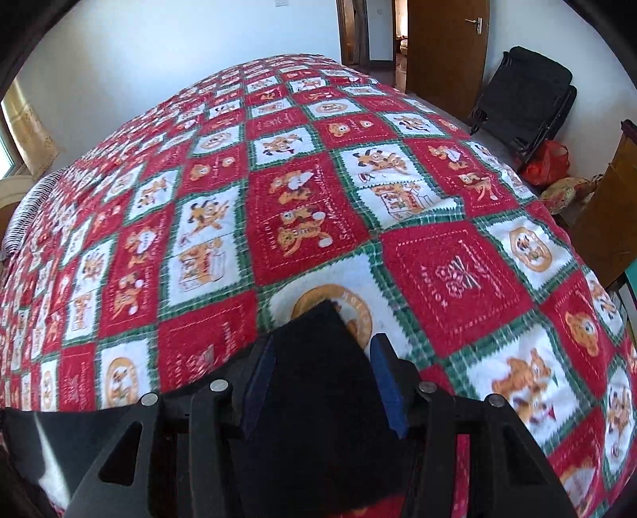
Q: Is the black pants at [319, 399] less than 7 centimetres out from the lens?
A: No
Q: So how far is the spot at pixel [440, 212] from the black pants at [319, 399]?
A: 17.0 centimetres
Q: How far is the spot at pixel [365, 260] located from the spot at pixel [136, 368]?
A: 20.8 centimetres
Q: what is distance of the spot at pixel [244, 464] to the camera
A: 10.6 centimetres
Q: Check: the spot at pixel [365, 260] nearer than 40 centimetres to camera?
A: Yes
Q: When you look at this picture and think about how far things are from the camera, which would you say is nearer, the spot at pixel [437, 405] or the spot at pixel [440, 212]?
A: The spot at pixel [437, 405]
Q: What's the 3D distance the spot at pixel [437, 405] to the spot at pixel [411, 395]?
A: 1.0 centimetres
